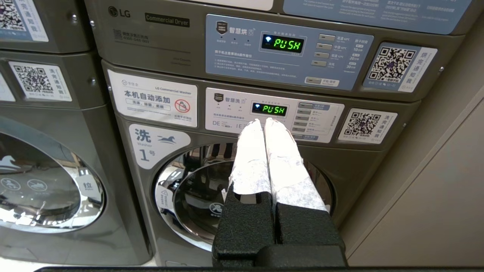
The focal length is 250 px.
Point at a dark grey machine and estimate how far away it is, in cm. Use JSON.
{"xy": [44, 25], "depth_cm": 45.5}
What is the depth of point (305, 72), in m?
0.45
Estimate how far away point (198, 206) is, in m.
0.76
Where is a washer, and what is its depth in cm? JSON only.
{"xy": [71, 221], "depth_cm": 85.2}
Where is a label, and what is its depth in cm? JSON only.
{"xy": [152, 99], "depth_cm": 51.9}
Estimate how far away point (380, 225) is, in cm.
74.5
